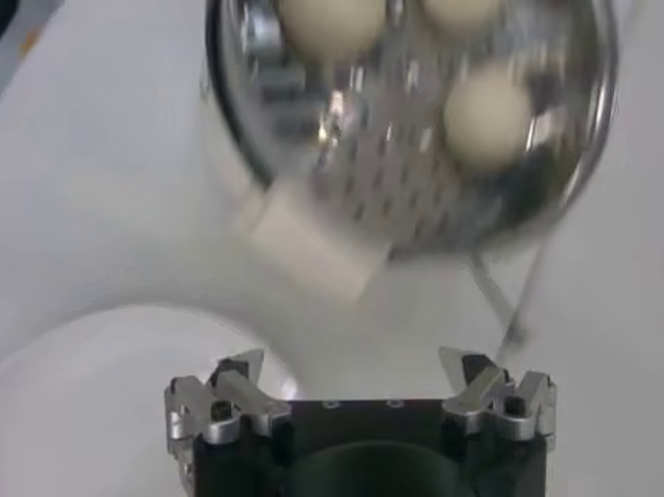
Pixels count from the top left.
[request] Is the spot at pixel (33, 120) further away from the camera than the bun at (487, 115)? Reply YES or NO.
[reply] YES
[request] Tell me how far into the scene the plate at (60, 393) sits, measured from the camera. Give it in cm. Roughly is fine.
[reply] 38
[request] Along the viewing direction, how far away is the spot at pixel (323, 397)? Give it in cm. Roughly is fine.
[reply] 48
[request] The spot at pixel (556, 20) and the spot at pixel (273, 384): how much farther off is the second one? Give it in cm. Roughly is fine.
[reply] 8
